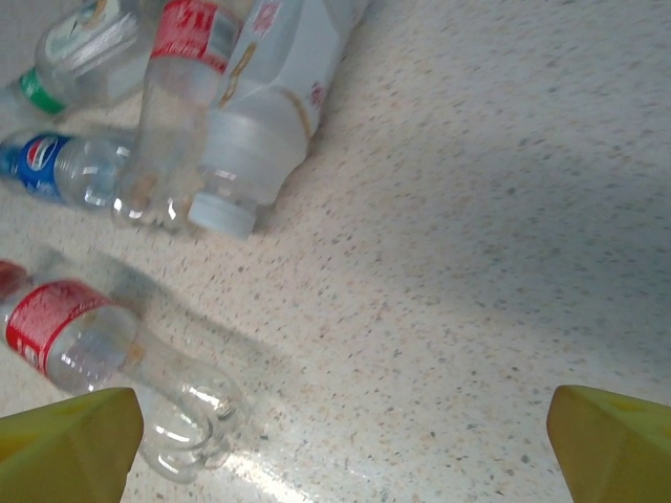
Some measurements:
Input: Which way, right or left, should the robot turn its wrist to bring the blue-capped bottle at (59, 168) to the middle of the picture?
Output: Left
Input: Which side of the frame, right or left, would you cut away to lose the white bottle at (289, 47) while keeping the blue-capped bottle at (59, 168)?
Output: Right
